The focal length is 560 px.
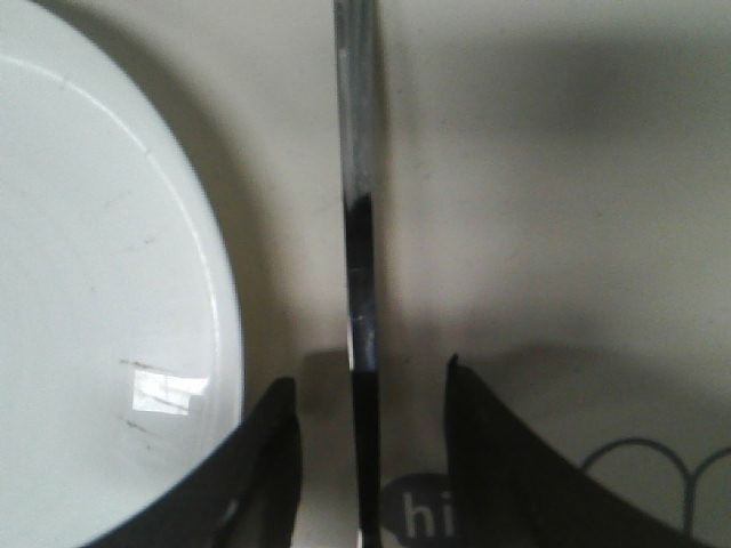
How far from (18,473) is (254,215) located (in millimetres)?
89

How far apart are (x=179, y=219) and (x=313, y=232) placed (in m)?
0.03

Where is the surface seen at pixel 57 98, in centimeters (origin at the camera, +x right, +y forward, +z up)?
(-7.2, 13.4, 3.8)

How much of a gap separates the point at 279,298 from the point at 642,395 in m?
0.08

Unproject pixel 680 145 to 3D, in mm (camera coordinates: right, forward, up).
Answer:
(68, 122, 25)

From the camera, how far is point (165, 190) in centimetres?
12.2

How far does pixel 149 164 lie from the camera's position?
12.3cm

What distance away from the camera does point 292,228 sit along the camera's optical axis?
13.3 cm

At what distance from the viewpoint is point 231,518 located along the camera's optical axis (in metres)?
0.07

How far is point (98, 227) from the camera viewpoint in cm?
13.9

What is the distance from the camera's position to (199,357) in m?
0.13

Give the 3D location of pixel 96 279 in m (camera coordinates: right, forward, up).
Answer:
(-0.065, 0.139, -0.005)

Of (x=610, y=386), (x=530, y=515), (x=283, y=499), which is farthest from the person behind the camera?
(x=610, y=386)

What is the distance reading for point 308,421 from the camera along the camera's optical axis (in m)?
0.13

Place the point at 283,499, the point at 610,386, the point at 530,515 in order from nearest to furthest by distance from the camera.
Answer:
1. the point at 530,515
2. the point at 283,499
3. the point at 610,386

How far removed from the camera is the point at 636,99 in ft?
0.40

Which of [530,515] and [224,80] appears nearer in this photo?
[530,515]

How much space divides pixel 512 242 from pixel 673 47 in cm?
5.3

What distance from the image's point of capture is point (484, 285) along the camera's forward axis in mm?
127

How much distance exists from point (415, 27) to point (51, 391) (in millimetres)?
124

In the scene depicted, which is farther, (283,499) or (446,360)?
(446,360)

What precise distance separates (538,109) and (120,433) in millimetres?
124

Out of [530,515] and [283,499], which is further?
[283,499]
